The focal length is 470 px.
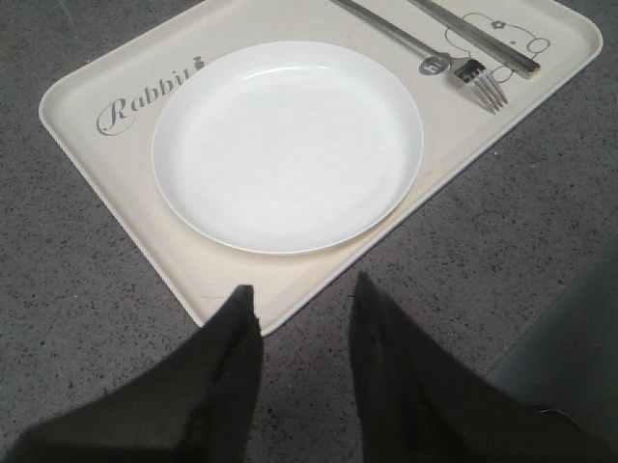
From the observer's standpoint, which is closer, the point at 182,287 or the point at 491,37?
the point at 182,287

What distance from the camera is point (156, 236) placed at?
1.013ft

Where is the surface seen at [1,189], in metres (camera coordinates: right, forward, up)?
(-0.217, 0.337, 0.015)

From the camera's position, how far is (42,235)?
1.034 ft

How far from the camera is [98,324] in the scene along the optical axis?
282mm

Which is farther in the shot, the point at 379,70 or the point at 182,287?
the point at 379,70

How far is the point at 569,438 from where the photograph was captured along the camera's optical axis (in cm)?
6.3

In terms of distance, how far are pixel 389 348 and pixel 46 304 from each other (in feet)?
0.871

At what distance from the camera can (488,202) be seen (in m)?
0.312

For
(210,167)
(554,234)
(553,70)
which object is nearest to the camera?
(554,234)

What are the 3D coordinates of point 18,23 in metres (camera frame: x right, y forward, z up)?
(-0.266, 0.435, 0.171)

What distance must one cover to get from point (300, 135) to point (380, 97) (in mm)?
66

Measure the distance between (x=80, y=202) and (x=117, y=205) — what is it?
0.029 m

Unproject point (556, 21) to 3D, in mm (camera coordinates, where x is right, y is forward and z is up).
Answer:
(203, 393, 155)

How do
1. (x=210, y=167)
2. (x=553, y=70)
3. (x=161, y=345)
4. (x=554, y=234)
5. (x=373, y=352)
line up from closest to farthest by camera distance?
1. (x=373, y=352)
2. (x=161, y=345)
3. (x=554, y=234)
4. (x=210, y=167)
5. (x=553, y=70)

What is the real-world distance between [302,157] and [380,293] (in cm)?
23.0

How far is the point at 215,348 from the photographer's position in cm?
8.6

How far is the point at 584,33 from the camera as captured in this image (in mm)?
380

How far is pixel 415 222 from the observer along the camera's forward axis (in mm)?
306

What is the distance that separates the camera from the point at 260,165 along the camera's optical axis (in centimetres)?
33.2

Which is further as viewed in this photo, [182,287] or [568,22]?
[568,22]

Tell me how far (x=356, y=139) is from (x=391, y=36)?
0.117 meters

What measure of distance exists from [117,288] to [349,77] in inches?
8.76
